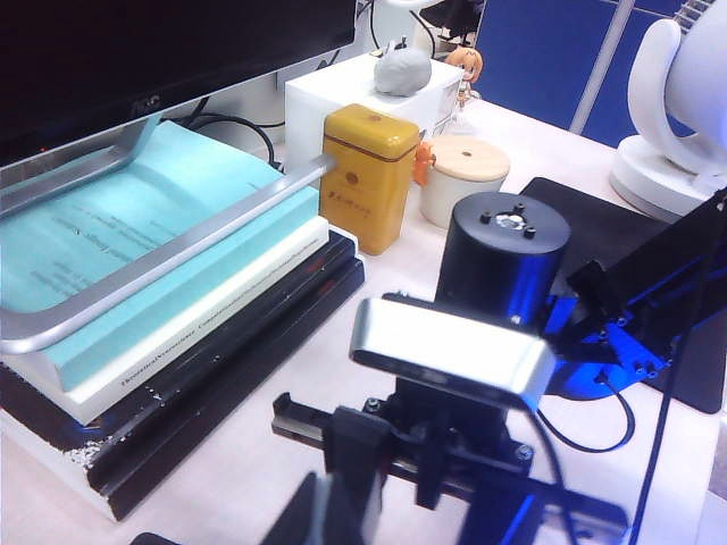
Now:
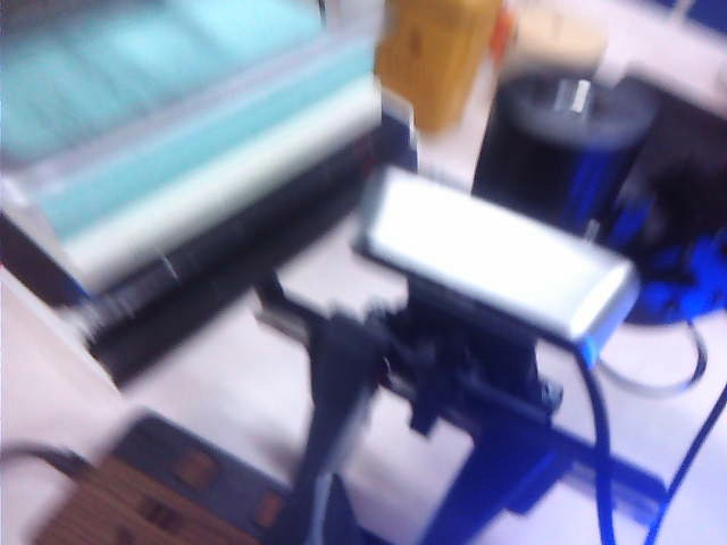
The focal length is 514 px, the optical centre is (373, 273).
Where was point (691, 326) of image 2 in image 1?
[619, 397]
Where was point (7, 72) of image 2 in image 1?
[8, 243]
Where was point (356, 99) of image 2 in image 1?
[308, 237]
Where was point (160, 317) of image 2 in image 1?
[150, 443]
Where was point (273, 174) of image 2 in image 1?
[242, 304]
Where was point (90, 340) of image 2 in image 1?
[90, 471]
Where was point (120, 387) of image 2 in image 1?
[116, 514]
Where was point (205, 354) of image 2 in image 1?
[190, 474]
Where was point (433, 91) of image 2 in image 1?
[372, 218]
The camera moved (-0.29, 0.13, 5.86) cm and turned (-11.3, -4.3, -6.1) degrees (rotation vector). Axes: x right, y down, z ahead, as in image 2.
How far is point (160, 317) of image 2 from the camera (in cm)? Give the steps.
Match in image 1: (150, 443)
Lens distortion: small
With the camera's turn undone = (150, 443) rotated by (11.3, 4.3, 6.1) degrees = (192, 312)
Shift in x = 192 - 160 = 32 px
Pixels from centre = 192 - 373 = -181 px
Depth = (focal length * move right - pixels from centre * move ahead) / shift = (514 * (-0.29) - (-181) * 5.86) / 32 = (-149.06 - (-1060.66)) / 32 = 911.6 / 32 = 28.5 cm
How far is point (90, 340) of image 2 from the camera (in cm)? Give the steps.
Match in image 1: (90, 471)
Lens distortion: small
With the camera's turn undone = (90, 471) rotated by (11.3, 4.3, 6.1) degrees = (138, 331)
Shift in x = 138 - 90 = 48 px
Pixels from centre = 138 - 373 = -235 px
Depth = (focal length * move right - pixels from centre * move ahead) / shift = (514 * (-0.29) - (-235) * 5.86) / 48 = (-149.06 - (-1377.1)) / 48 = 1228.04 / 48 = 25.6 cm
